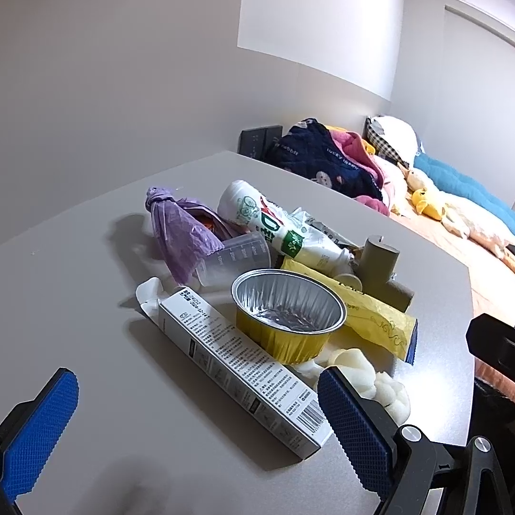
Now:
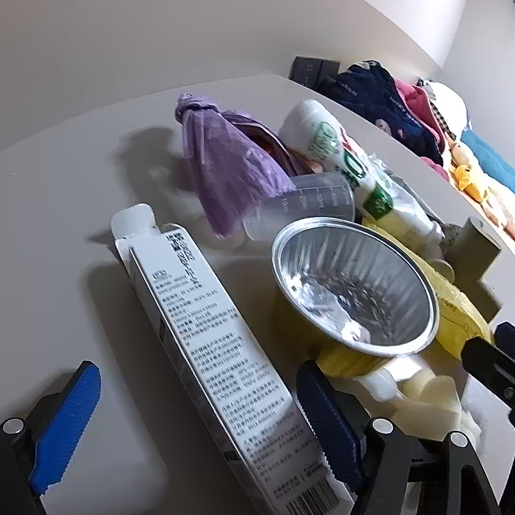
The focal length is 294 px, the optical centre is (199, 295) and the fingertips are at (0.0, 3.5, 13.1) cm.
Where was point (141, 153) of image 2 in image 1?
[124, 235]
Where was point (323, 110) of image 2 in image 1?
[247, 186]
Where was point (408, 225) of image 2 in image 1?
[318, 256]
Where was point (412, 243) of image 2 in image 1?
[326, 267]
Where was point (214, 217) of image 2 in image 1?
[177, 274]
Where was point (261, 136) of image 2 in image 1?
[204, 215]
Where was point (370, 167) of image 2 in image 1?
[286, 221]
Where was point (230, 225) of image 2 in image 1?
[187, 277]
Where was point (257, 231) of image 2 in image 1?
[206, 280]
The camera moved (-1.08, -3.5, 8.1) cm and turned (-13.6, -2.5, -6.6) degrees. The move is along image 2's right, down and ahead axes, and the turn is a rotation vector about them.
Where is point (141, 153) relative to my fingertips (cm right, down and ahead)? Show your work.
In image 1: (124, 235)
Lens distortion: too large to triangulate
Depth ≈ 20.4 cm
Right of the camera ≈ -4.5 cm
Down from the camera ≈ -10.9 cm
Offset = (right, down, depth) - fingertips = (-4.5, -10.9, 20.4) - (0.0, 3.5, 13.1) = (-4.5, -14.4, 7.3) cm
Between the fingers? no
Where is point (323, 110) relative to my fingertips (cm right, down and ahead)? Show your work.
In image 1: (247, 186)
Lens distortion: too large to triangulate
Depth ≈ 15.8 cm
Right of the camera ≈ 8.4 cm
Down from the camera ≈ -12.6 cm
Offset = (right, down, depth) - fingertips = (8.4, -12.6, 15.8) - (0.0, 3.5, 13.1) = (8.4, -16.1, 2.7) cm
Between the fingers? no
